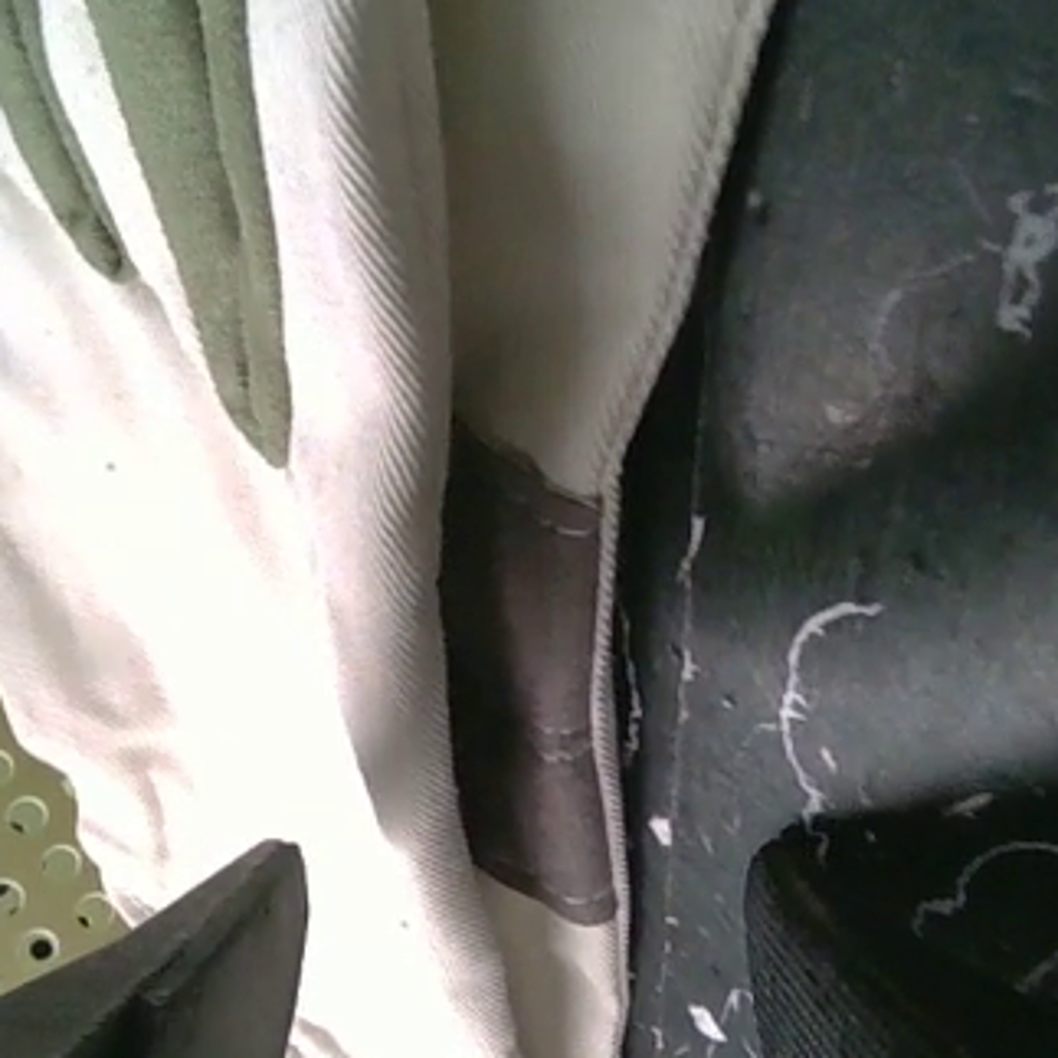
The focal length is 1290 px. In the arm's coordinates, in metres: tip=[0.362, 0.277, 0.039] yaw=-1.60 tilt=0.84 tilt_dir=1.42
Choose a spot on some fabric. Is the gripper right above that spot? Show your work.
Fabric: at (397, 155)
Where the gripper would land: (612, 805)
Gap right in the picture ≈ -0.010 m
Gap up in the picture ≈ 0.080 m
Picture right, in the arm's axes = (cos(yaw), sin(yaw)) = (cos(-1.60), sin(-1.60)) = (-0.029, -1.000)
Picture up, in the arm's axes = (-sin(yaw), cos(yaw)) = (1.000, -0.029)
Move = gap right · picture right + gap up · picture up = -0.010 · (-0.029, -1.000) + 0.080 · (1.000, -0.029) = (0.080, 0.008) m
Goal = tip + move = (0.362, 0.277) + (0.080, 0.008) = (0.442, 0.285) m
Length of the move = √(0.080² + 0.008²) = 0.080 m
Lined up (within 0.02 m)? 0.080 ≥ 0.02, so no
